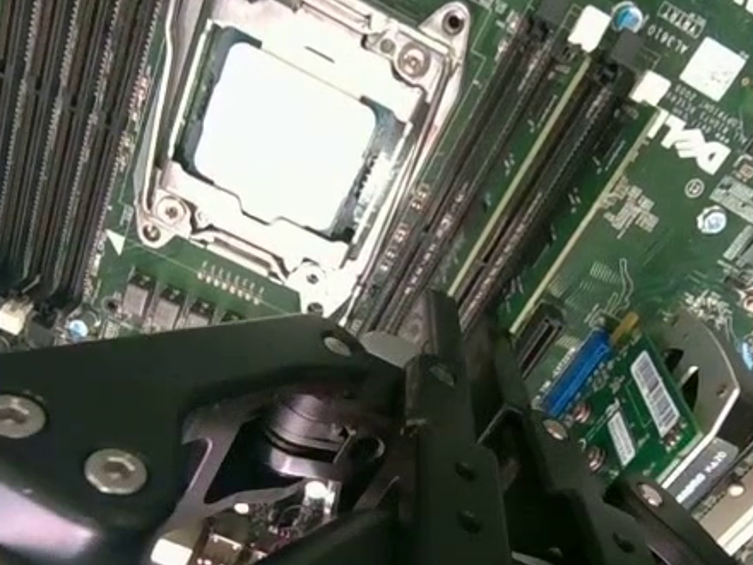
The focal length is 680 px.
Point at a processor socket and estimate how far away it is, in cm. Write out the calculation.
Pixel: (303, 105)
Edges: (152, 109), (422, 165)
Span in the image = sqrt((422 - 152)**2 + (165 - 109)**2) = 276 px
Physical span ~ 7.8 cm
Depth = focal length * physical span / span in the image = 680 * 7.8 / 276 = 19.2 cm
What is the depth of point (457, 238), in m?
0.206
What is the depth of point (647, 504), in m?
0.120
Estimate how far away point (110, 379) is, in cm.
8.4
